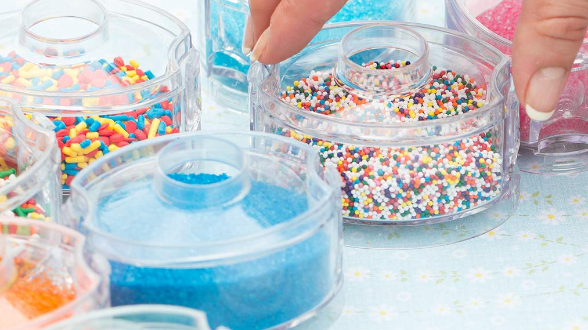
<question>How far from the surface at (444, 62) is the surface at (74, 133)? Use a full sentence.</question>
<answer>Going straight from the surface at (74, 133) to the surface at (444, 62) covers 4.6 inches.</answer>
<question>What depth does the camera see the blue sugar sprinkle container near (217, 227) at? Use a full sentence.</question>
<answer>The estimated depth of the blue sugar sprinkle container near (217, 227) from the camera is 23.2 inches.</answer>
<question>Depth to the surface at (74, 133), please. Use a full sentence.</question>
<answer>The range from the camera to the surface at (74, 133) is 25.0 inches.</answer>
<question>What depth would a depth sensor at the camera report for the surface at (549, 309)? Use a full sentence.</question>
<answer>The surface at (549, 309) is at a depth of 23.9 inches.</answer>
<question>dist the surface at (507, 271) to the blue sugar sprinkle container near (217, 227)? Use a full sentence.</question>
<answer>From the surface at (507, 271) to the blue sugar sprinkle container near (217, 227) it is 3.5 inches.</answer>
